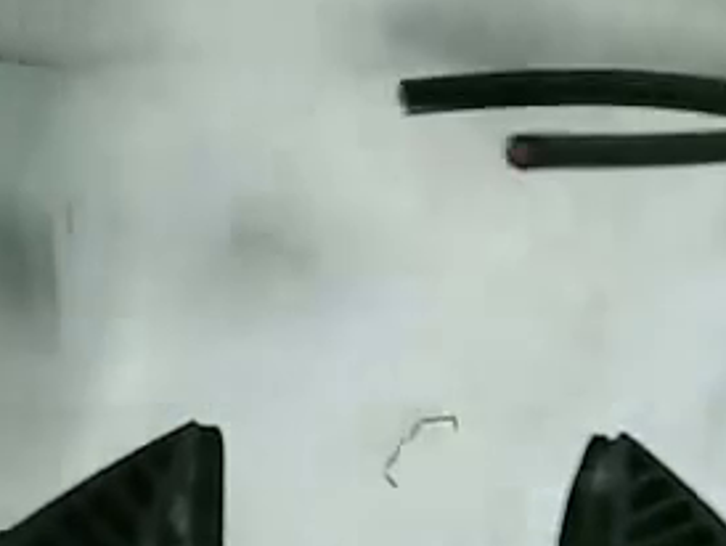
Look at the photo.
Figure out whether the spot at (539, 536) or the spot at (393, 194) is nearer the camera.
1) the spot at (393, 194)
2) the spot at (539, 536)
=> 1)
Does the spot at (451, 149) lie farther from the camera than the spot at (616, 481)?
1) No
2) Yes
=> 2)
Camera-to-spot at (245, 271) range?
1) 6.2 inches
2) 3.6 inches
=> 1)
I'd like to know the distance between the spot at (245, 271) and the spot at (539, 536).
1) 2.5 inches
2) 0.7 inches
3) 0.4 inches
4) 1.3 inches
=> 1)
